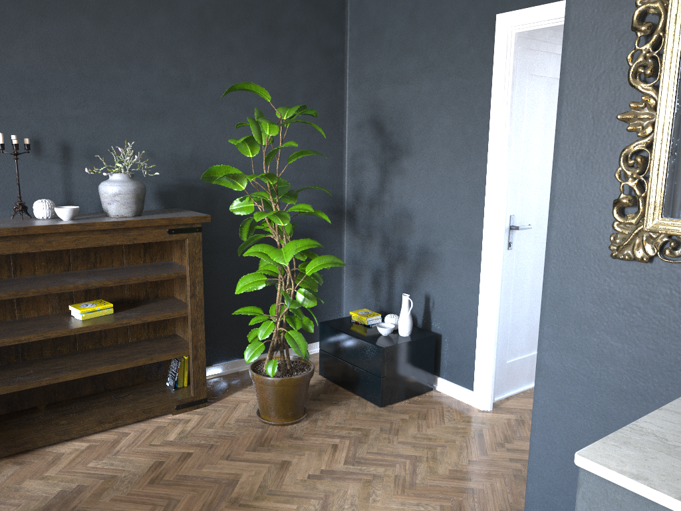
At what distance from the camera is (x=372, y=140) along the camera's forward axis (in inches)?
165

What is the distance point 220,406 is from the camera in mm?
3586

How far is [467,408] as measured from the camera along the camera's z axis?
3615mm

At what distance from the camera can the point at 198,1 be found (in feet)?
11.7

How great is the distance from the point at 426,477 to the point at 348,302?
6.36 ft

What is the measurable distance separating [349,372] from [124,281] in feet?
4.92

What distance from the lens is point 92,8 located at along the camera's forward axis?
3232mm

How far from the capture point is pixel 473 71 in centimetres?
341

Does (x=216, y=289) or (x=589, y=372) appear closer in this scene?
(x=589, y=372)

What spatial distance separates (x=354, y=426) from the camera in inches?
132

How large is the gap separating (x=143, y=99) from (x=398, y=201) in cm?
174

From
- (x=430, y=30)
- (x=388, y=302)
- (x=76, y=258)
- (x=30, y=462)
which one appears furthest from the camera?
(x=388, y=302)

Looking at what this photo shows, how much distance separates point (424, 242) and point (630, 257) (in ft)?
7.47

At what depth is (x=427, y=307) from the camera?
3.92 metres

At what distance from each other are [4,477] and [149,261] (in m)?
1.38

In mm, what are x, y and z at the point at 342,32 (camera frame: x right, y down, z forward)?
(12, -1672, 4241)

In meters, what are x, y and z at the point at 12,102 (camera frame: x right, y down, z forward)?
(-1.71, -0.85, 3.08)

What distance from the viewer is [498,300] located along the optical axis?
11.3 feet

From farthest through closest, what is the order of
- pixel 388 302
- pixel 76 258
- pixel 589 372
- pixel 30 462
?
pixel 388 302 → pixel 76 258 → pixel 30 462 → pixel 589 372

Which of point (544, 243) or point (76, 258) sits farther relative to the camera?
point (544, 243)

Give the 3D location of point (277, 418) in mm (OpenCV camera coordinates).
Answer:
(-357, 870, 3348)

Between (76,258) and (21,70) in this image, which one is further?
(76,258)

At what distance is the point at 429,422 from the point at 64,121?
8.72 ft
